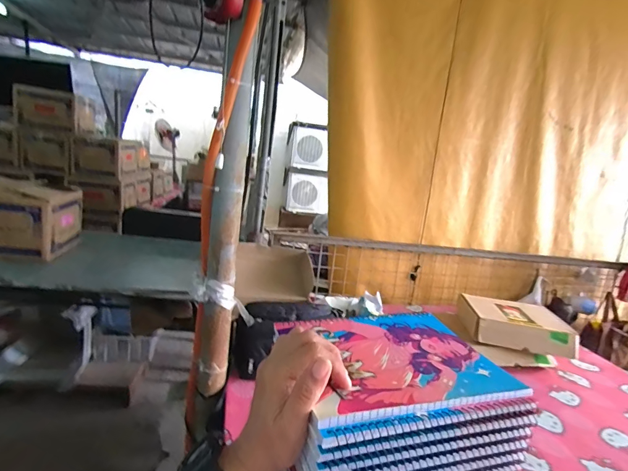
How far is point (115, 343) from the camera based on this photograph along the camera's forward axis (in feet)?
6.24

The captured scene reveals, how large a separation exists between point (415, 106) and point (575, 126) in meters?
0.78

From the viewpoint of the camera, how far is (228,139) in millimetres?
664

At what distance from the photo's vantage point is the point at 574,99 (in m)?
1.58

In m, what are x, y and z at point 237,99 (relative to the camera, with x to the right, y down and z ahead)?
(-0.141, -0.250, 0.653)

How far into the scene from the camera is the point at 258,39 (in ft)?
2.11

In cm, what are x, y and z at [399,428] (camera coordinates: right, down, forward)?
(6.2, 14.0, 25.9)

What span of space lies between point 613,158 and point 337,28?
4.593 feet

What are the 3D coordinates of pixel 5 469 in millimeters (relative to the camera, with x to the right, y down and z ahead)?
(-1283, 974, 1484)

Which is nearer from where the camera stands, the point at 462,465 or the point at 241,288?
the point at 462,465

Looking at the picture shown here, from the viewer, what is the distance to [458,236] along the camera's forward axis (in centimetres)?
153.6

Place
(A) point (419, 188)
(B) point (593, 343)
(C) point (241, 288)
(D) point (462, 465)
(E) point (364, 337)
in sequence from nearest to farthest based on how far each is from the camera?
(D) point (462, 465) < (E) point (364, 337) < (C) point (241, 288) < (A) point (419, 188) < (B) point (593, 343)

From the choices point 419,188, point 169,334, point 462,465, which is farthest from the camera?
point 169,334

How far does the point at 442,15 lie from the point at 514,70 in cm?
39.5

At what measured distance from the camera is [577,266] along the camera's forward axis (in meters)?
1.65

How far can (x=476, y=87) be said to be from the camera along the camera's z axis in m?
1.47

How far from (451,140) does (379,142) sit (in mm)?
325

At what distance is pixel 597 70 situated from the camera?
158.3 cm

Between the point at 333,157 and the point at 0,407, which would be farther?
the point at 0,407

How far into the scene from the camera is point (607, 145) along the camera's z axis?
5.368 feet

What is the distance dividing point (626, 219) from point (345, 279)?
1412mm

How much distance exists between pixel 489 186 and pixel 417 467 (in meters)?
1.48

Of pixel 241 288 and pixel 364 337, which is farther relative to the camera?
pixel 241 288
